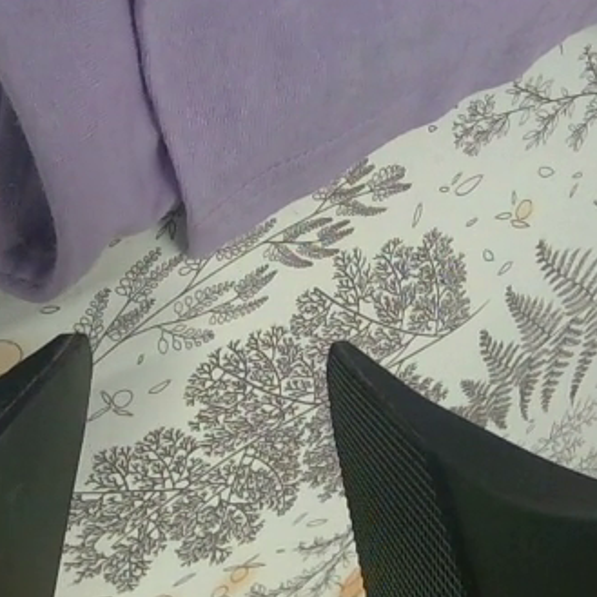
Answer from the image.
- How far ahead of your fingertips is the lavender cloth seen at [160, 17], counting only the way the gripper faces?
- 0.039 meters
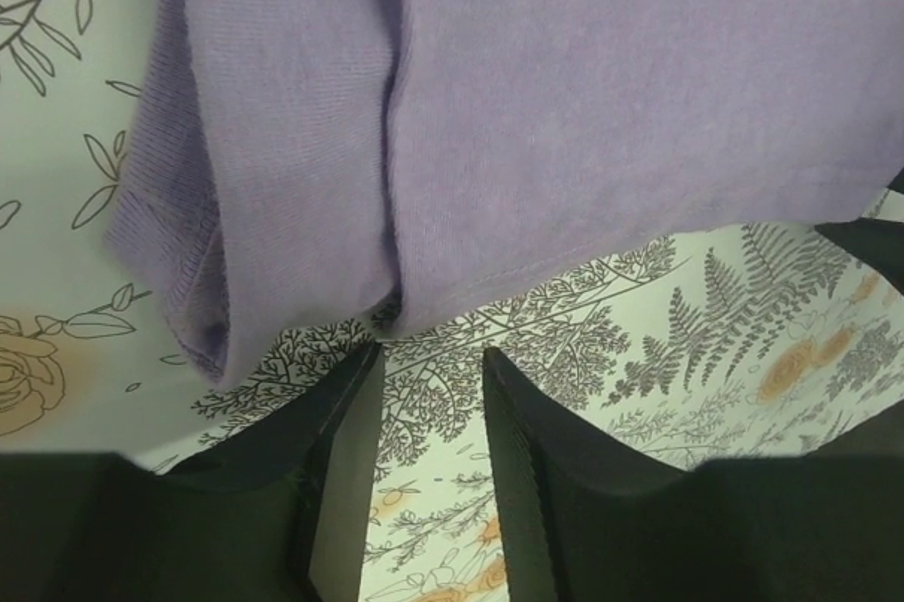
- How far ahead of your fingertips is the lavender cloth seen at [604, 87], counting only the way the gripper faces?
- 0.030 meters
